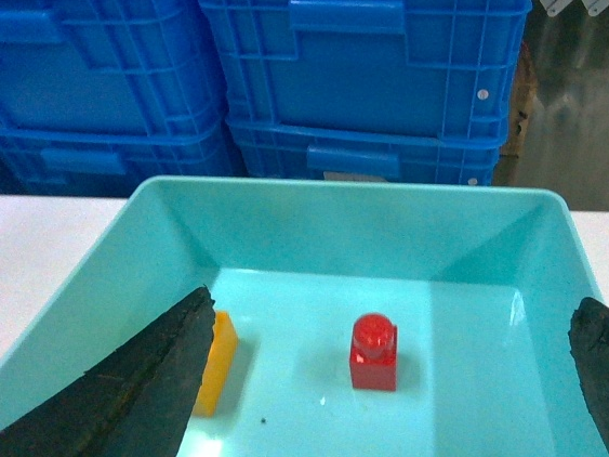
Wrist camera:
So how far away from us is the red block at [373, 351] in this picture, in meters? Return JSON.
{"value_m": 0.276}
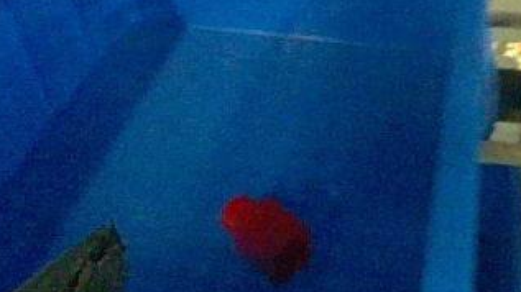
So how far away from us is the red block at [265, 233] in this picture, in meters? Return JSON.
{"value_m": 0.392}
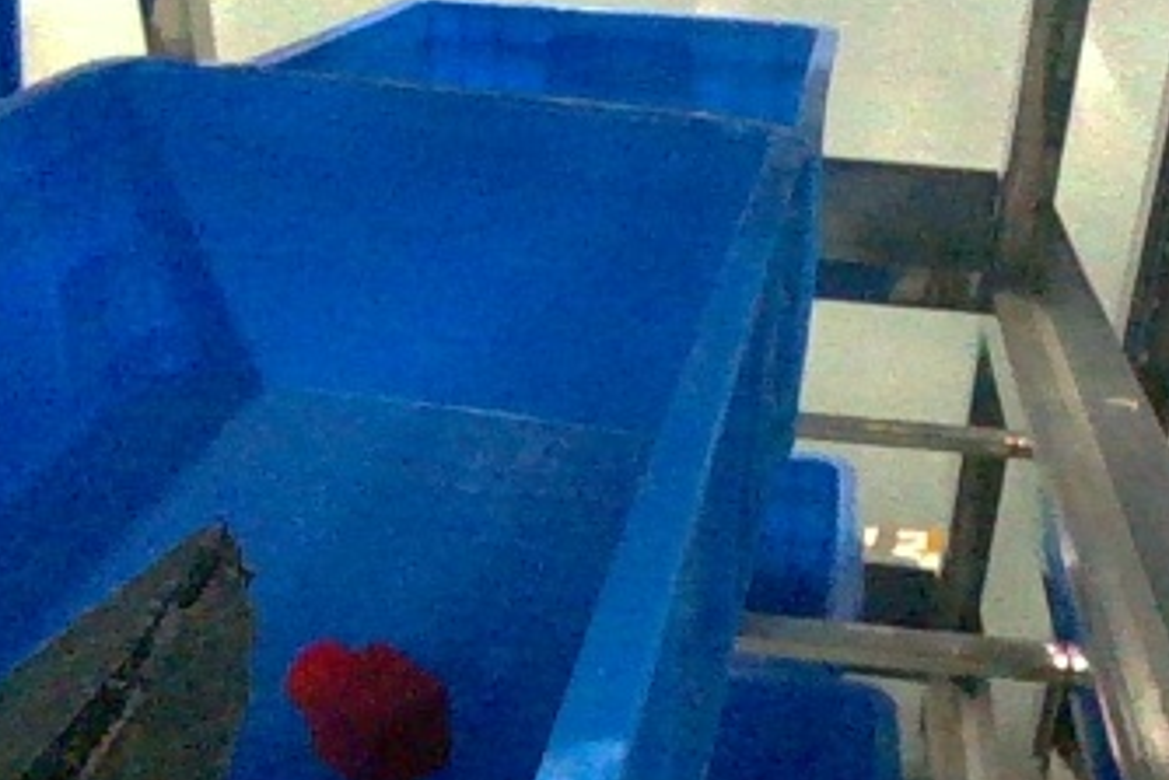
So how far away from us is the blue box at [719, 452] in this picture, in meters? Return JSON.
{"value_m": 0.379}
